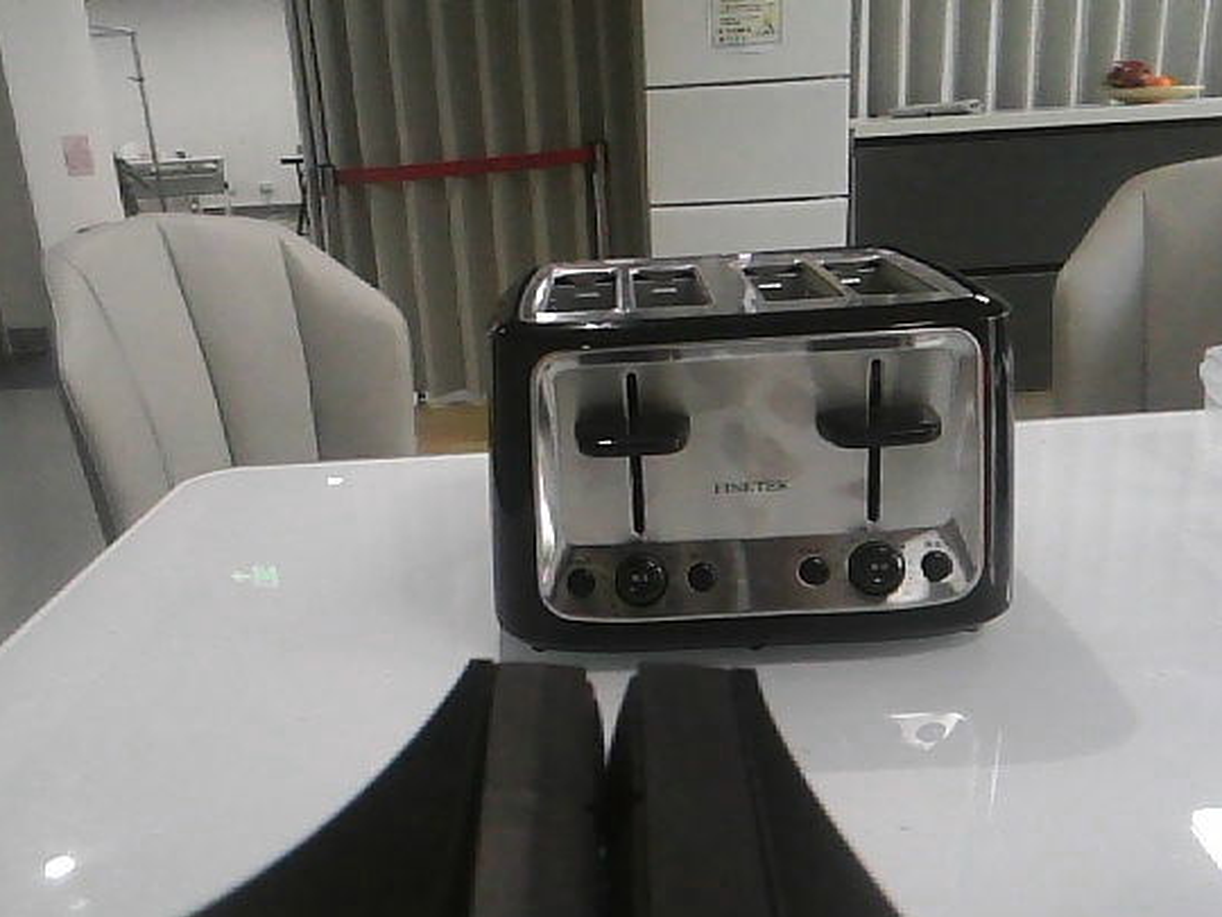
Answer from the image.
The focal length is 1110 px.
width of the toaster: 24.6 cm
